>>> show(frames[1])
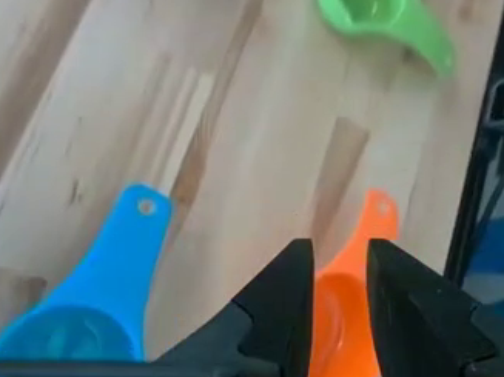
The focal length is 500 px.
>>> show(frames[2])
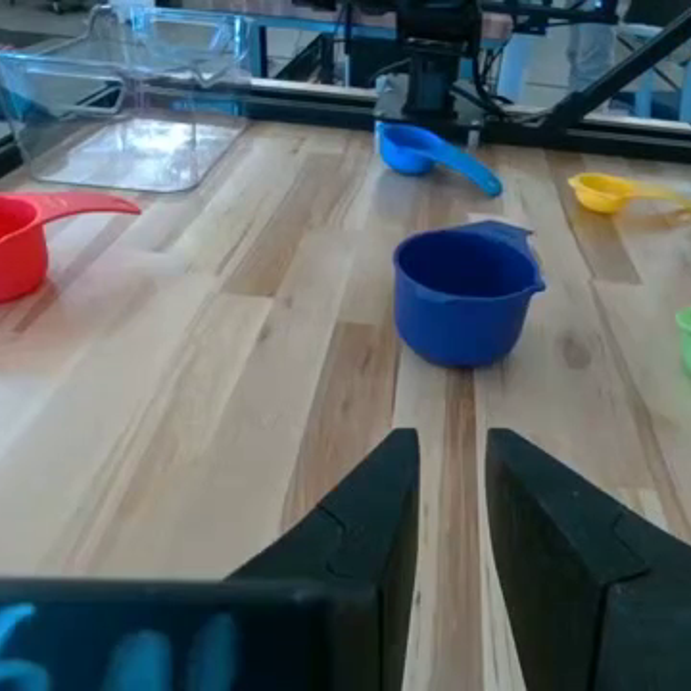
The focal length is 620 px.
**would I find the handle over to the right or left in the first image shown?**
right

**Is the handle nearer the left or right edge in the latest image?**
left

